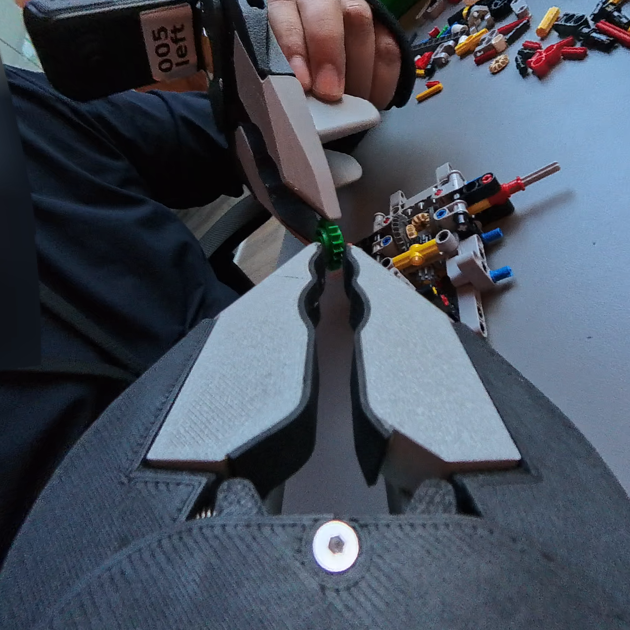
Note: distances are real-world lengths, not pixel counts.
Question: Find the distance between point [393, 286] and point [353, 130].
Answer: 9.7 centimeters

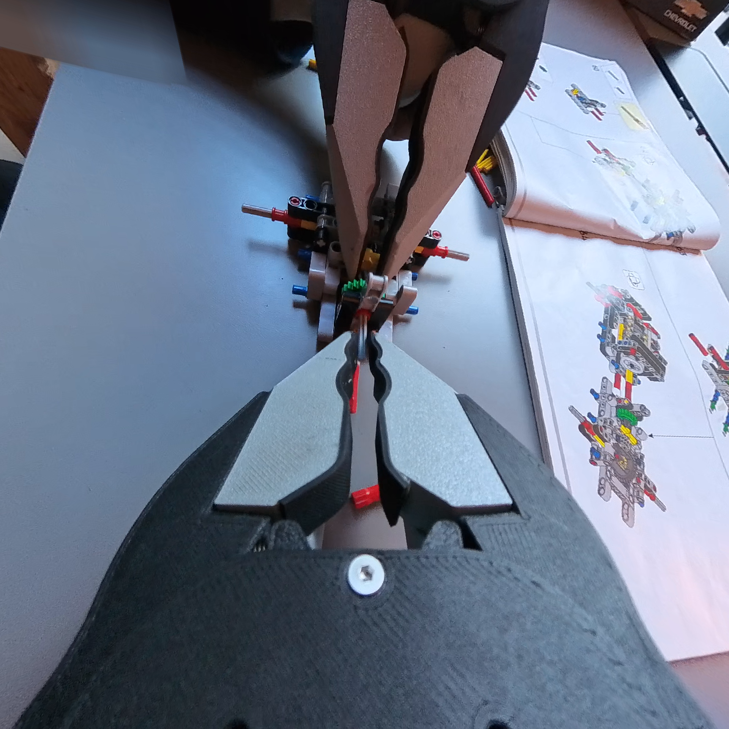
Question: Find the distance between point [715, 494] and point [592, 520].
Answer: 9.1 centimeters

